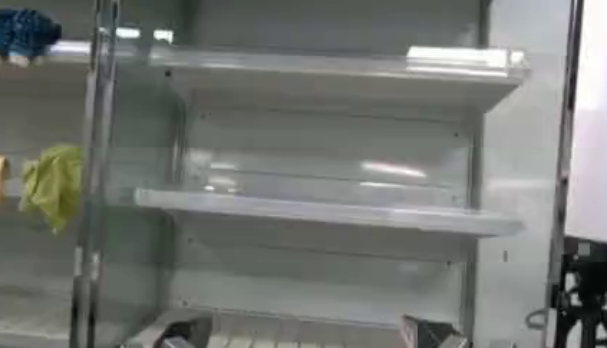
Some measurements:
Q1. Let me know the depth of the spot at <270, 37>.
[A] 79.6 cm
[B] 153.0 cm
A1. B

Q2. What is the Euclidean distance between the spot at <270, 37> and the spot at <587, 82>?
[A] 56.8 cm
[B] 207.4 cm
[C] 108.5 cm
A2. C

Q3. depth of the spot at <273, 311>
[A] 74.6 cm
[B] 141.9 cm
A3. B

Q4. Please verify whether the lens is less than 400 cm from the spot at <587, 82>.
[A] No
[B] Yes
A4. B

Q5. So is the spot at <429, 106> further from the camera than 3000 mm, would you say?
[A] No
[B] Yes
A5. A

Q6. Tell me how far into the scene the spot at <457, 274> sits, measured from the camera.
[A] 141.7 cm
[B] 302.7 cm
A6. A

